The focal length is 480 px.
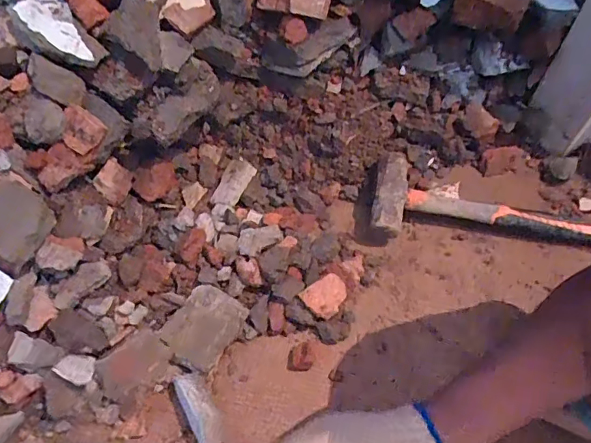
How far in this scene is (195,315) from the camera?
54.3 centimetres

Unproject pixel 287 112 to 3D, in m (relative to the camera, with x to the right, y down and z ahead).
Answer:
(-0.011, -0.155, 0.675)

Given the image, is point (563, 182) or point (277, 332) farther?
point (563, 182)

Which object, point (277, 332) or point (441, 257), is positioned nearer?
point (277, 332)

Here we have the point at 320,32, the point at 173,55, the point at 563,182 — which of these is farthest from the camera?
the point at 563,182

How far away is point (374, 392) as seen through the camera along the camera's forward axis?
541mm

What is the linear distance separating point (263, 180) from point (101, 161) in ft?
0.720

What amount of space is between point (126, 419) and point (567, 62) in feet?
2.289

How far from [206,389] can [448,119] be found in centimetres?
49.7

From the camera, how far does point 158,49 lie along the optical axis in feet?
1.784

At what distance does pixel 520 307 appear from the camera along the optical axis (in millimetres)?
611

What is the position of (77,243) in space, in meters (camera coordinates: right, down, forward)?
(-0.235, 0.024, 0.512)

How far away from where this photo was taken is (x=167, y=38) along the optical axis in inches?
21.79

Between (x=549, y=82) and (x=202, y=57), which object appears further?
(x=549, y=82)

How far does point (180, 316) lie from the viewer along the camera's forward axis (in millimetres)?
537

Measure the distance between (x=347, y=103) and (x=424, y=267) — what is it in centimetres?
25.5

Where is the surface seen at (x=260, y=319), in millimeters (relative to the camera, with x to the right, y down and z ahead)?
(-42, 118, 571)

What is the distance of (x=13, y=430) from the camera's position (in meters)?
0.504

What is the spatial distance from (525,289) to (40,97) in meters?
0.630

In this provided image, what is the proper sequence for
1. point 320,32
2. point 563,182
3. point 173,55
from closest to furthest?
point 173,55, point 320,32, point 563,182

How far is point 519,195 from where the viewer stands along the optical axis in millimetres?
713

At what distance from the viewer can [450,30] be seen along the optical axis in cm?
65.9

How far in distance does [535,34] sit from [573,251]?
0.295m
